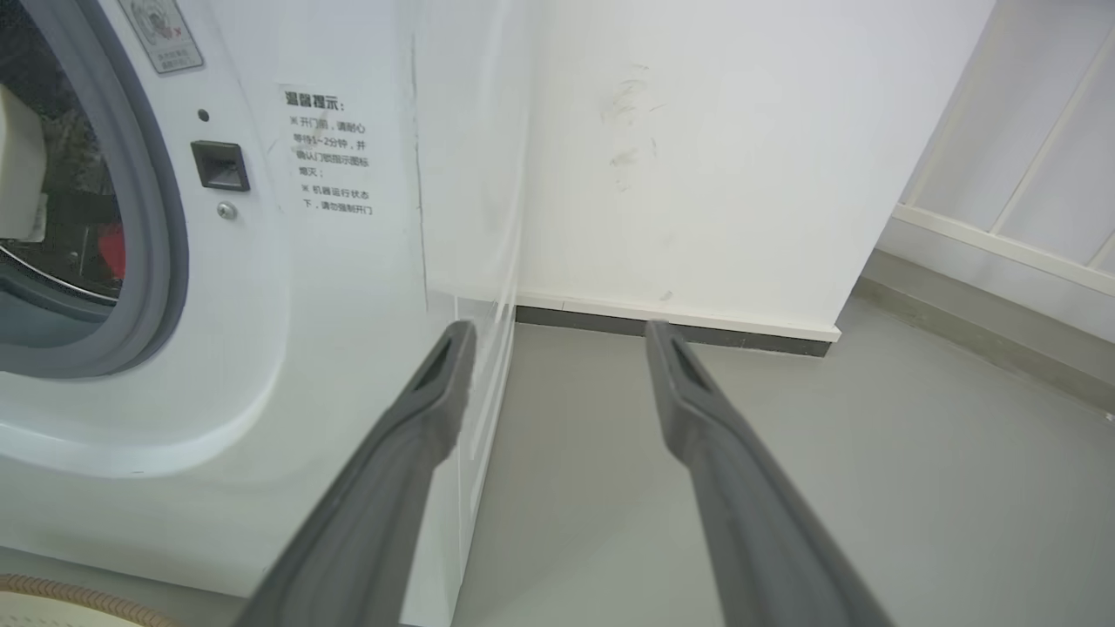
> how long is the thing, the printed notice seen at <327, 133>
4.7 cm
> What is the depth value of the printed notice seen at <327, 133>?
16.5 cm
